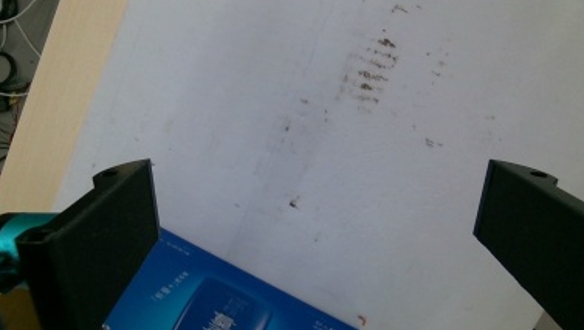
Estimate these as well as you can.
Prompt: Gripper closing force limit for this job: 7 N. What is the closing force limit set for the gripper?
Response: 7 N

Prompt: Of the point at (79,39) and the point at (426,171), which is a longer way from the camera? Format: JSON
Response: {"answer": "point at (79,39)"}

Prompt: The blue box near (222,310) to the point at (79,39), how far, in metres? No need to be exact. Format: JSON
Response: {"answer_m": 0.34}

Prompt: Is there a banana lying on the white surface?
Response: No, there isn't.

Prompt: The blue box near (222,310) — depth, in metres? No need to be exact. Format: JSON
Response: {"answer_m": 0.27}

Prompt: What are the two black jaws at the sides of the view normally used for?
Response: They are used to grip and hold objects.

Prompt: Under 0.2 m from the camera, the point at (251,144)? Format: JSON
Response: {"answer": false}

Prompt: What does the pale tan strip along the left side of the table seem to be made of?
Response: Wood or wood-look laminate

